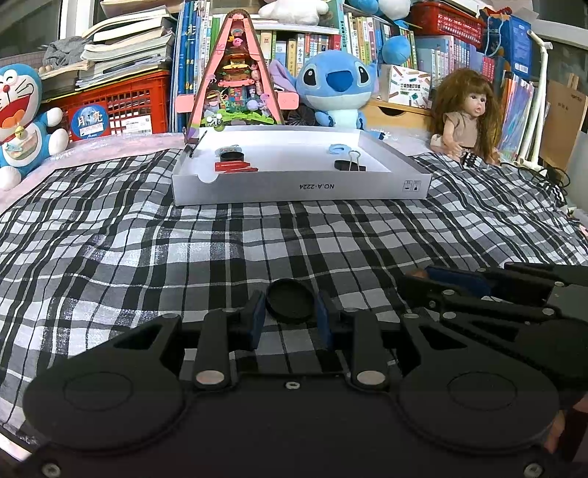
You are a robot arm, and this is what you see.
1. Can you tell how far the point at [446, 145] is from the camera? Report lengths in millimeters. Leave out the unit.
501
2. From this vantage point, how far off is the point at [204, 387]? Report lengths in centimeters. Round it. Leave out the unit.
5
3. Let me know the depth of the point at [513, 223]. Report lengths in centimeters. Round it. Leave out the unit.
30
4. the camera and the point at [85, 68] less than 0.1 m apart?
No
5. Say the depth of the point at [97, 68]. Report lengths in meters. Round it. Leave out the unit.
0.37
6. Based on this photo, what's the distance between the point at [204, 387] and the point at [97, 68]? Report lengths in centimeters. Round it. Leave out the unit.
61
